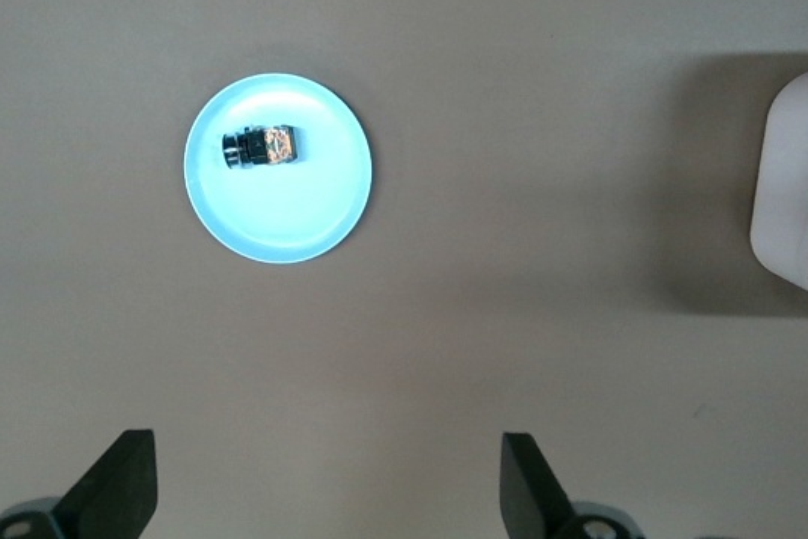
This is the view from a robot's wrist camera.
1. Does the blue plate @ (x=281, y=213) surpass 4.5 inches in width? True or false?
True
